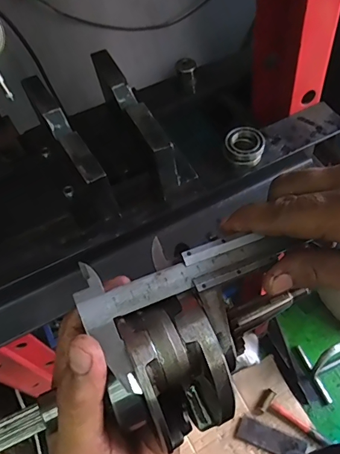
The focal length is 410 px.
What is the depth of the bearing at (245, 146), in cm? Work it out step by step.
Endpoints: (224, 145), (265, 145)
Physical size ≈ 4.9 cm
Size in pixels = 265 - 224 = 41 px
Distance = focal length · physical size / size in pixels = 410 · 4.9 / 41 = 49.0 cm
